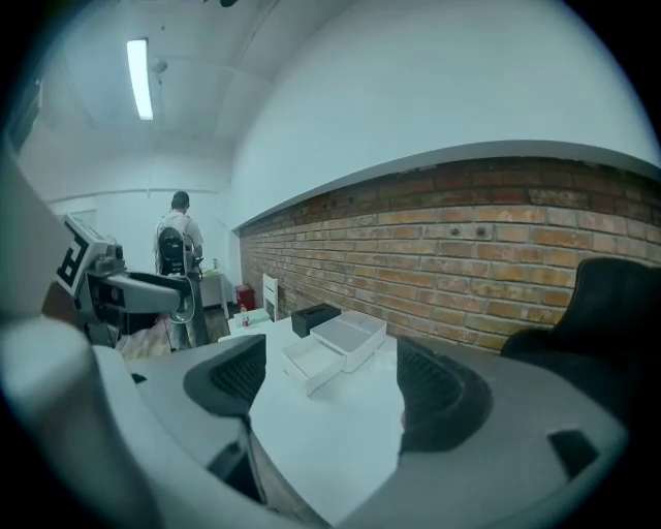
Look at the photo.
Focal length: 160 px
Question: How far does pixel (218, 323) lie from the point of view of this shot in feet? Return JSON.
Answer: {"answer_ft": 6.4}

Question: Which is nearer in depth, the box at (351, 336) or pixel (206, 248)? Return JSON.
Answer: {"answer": "box at (351, 336)"}

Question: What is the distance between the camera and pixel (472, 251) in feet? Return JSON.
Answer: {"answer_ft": 1.3}

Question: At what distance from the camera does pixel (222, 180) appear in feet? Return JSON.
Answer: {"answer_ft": 7.3}

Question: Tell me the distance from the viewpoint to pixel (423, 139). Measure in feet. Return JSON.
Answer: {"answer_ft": 1.1}

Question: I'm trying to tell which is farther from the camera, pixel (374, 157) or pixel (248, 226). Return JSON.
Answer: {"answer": "pixel (248, 226)"}

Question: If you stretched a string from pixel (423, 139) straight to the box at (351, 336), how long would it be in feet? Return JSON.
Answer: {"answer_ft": 2.2}

